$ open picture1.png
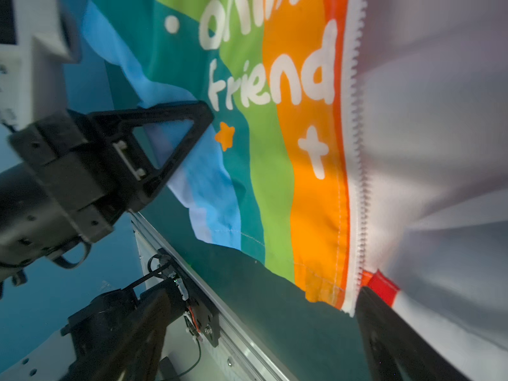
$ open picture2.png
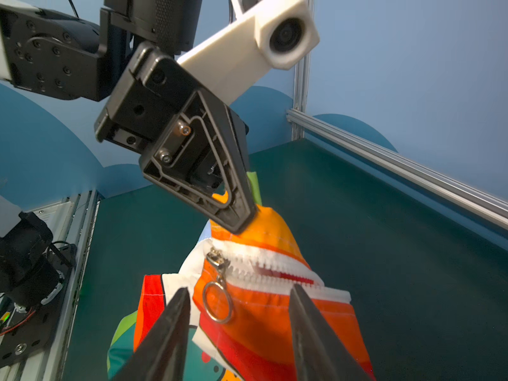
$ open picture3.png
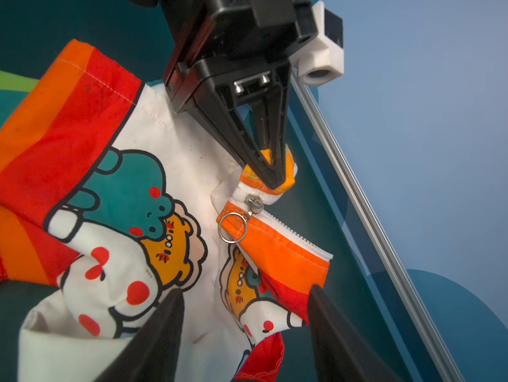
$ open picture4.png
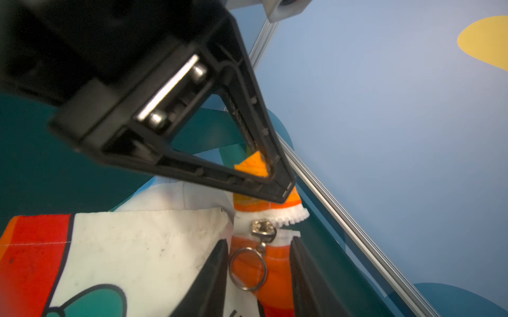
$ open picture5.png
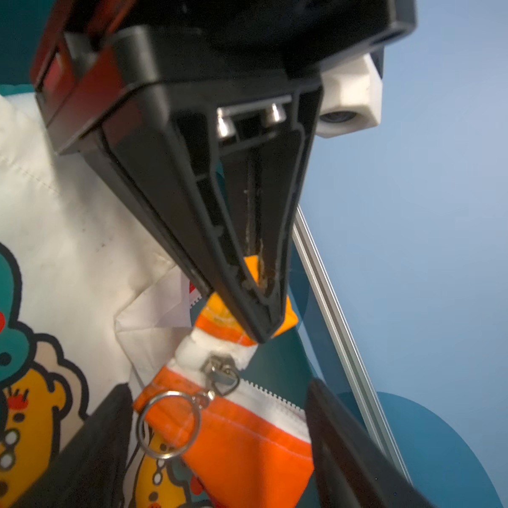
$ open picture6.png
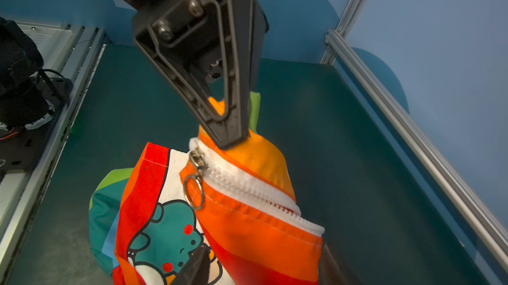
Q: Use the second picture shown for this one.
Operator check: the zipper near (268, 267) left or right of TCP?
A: right
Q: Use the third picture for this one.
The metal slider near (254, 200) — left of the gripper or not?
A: no
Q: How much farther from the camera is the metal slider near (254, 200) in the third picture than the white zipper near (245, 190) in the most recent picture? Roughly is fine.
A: 3 inches
